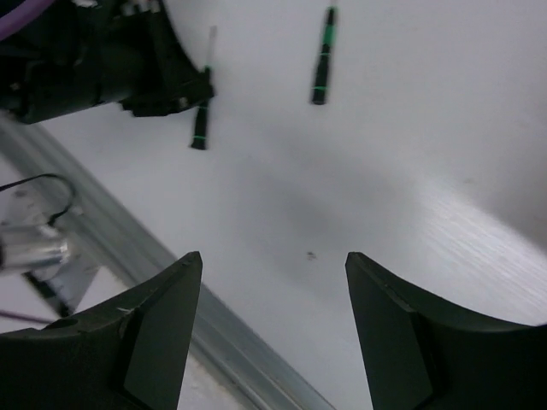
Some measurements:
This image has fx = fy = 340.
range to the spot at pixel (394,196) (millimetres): 330
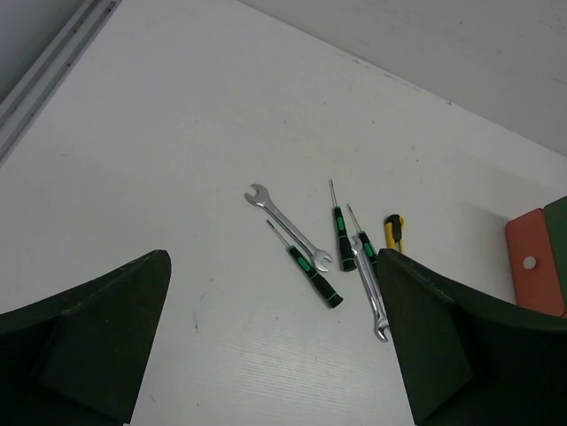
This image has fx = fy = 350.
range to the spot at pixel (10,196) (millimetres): 372
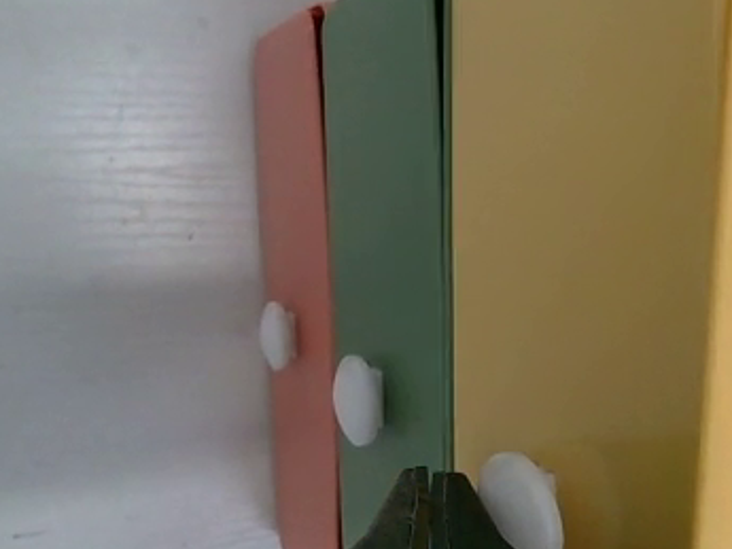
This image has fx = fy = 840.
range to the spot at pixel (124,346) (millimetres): 288
